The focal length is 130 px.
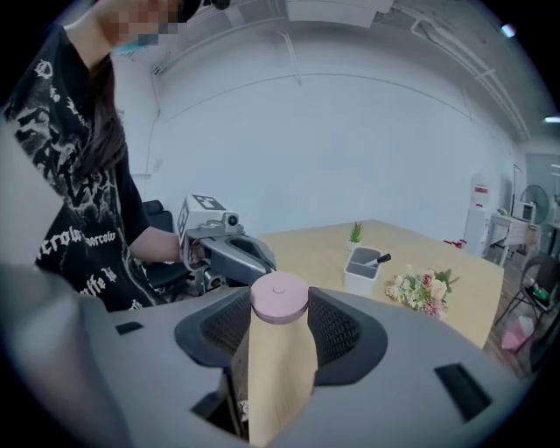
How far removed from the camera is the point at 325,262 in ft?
1.66

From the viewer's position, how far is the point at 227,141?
109.2cm

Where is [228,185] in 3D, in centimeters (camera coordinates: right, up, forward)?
(-48.0, 35.7, 119.2)

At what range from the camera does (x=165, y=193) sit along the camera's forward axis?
4.364ft

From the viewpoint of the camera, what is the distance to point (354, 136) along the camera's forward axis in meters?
0.93

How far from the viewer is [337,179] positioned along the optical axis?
1.04 metres

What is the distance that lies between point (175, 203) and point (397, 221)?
7.966ft

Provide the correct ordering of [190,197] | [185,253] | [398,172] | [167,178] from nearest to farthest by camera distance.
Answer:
[185,253], [190,197], [398,172], [167,178]

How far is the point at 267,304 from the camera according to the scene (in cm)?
10.3

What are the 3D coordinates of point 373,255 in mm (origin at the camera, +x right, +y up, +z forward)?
(308, -107, 372)

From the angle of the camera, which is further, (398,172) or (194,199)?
(398,172)

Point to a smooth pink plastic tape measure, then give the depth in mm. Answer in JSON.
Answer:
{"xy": [280, 297], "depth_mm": 106}

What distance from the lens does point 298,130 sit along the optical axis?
98.8 cm

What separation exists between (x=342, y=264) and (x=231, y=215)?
1.482 feet

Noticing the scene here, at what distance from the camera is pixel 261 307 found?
0.332 feet

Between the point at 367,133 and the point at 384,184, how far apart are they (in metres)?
0.48

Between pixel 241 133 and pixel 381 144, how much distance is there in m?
1.28

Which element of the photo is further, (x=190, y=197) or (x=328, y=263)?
(x=328, y=263)
